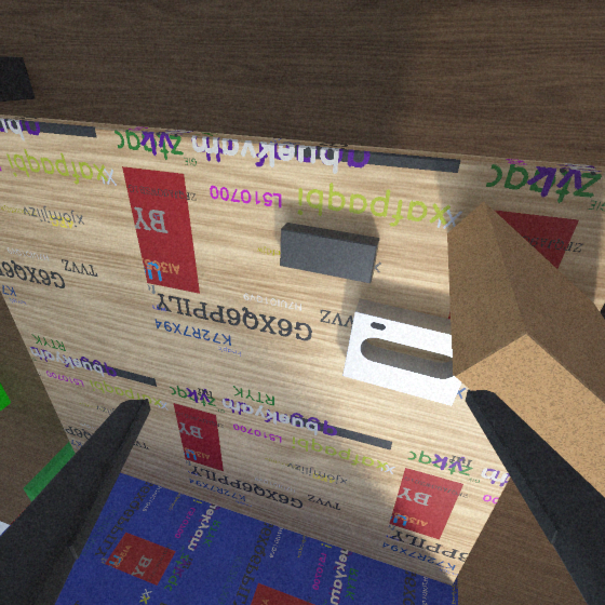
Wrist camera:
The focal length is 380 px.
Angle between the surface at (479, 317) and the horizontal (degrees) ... 90
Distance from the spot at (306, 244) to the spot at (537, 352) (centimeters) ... 26
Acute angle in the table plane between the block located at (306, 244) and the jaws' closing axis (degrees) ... 4
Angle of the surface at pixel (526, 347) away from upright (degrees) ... 90
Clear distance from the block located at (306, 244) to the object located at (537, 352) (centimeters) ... 6
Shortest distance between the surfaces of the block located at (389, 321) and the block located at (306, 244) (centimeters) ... 3
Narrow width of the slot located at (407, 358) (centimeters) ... 3
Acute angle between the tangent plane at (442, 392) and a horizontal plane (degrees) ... 0
